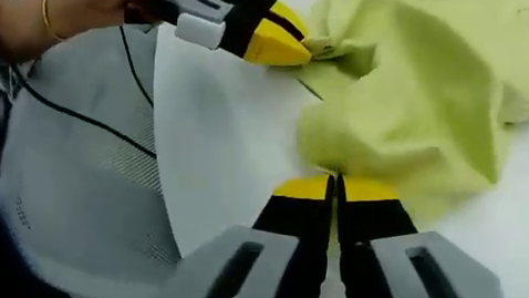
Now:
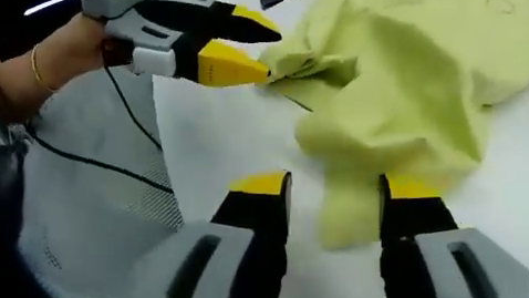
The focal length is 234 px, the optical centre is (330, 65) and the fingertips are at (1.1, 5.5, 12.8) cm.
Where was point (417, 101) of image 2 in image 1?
[435, 104]
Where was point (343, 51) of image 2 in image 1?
[362, 36]
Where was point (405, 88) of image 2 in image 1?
[423, 87]
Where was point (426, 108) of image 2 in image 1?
[444, 113]
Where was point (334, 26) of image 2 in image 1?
[358, 9]
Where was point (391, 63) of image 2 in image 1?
[411, 56]
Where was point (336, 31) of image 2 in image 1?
[359, 15]
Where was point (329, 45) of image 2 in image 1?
[350, 30]
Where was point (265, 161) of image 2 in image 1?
[265, 147]
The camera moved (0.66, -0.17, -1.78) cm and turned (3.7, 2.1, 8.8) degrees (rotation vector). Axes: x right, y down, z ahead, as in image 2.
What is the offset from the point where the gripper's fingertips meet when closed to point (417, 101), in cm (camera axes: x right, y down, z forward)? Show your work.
Match in image 1: (435, 104)
Lens distortion: too large to triangulate
Depth ≈ 14.1 cm
Right of the camera ≈ 5.6 cm
Down from the camera ≈ 2.3 cm
From the fingertips = (right, down, depth) - fingertips = (5.6, 2.3, 14.1) - (1.1, 5.5, 12.8) = (4.5, -3.2, 1.3) cm
If I closed now, would that point be between the fingertips? no
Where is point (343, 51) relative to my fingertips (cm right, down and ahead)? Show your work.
Match in image 1: (362, 36)
Lens distortion: small
Without the rotation = (362, 36) rotated by (-3.7, -2.1, -8.8) degrees = (350, 47)
Disparity in x = 350 - 343 = 7 px, too small to triangulate
Depth ≈ 19.7 cm
Right of the camera = (x - centre x) · depth / focal length = (343 - 330) · 19.7 / 234 = 1.1 cm
Down from the camera = (y - centre y) · depth / focal length = (51 - 65) · 19.7 / 234 = -1.2 cm
From the fingertips = (right, down, depth) - fingertips = (1.1, -1.2, 19.7) - (1.1, 5.5, 12.8) = (0.0, -6.7, 6.9) cm
If I closed now, would that point be between the fingertips? no
